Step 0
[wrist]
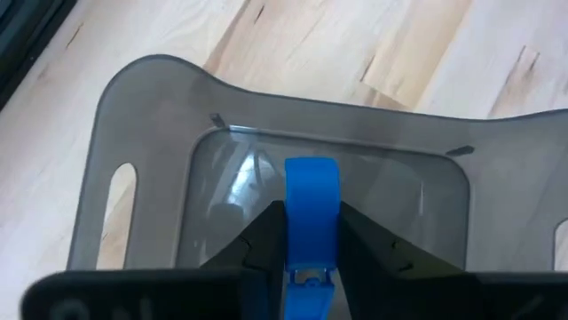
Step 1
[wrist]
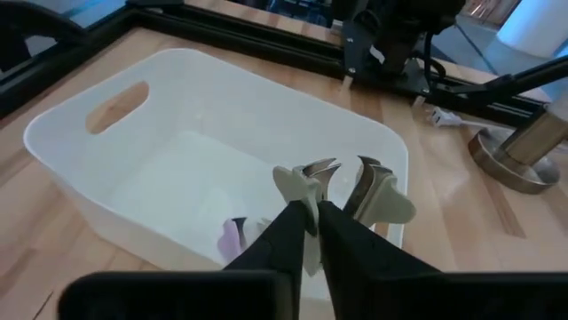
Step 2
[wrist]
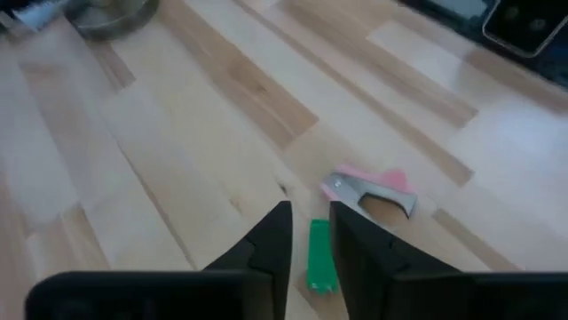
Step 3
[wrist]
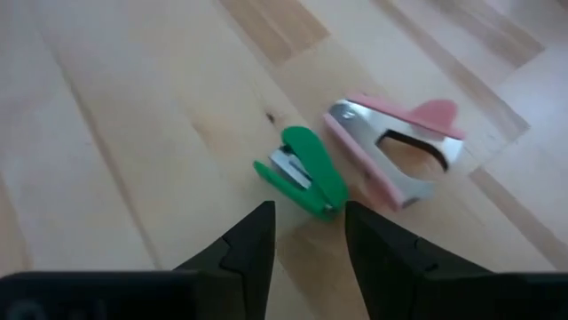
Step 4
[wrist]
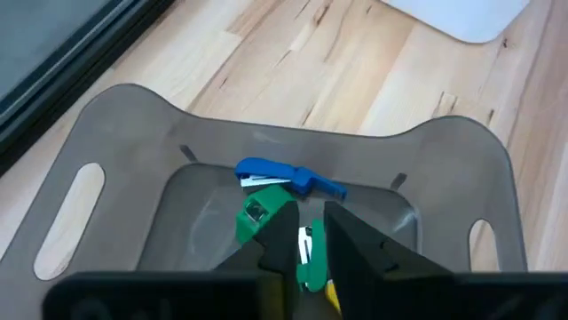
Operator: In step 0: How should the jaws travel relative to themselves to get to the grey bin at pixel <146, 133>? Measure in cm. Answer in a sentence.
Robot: To bring the fingertips to the grey bin at pixel <146, 133>, the gripper must move 6.7 cm left, 2.7 cm up and 1.6 cm forward.
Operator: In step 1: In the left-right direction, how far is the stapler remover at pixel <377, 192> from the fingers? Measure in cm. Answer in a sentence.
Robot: The horizontal offset in the image from the tool tip to the stapler remover at pixel <377, 192> is 2.9 cm right.
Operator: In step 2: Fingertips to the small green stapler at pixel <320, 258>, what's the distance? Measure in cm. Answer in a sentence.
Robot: The gap between the jaw tips and the small green stapler at pixel <320, 258> is about 5.8 cm.
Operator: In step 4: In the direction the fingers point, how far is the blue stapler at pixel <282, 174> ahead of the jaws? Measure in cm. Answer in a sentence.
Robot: The axial distance from the jaws to the blue stapler at pixel <282, 174> is 7.3 cm.
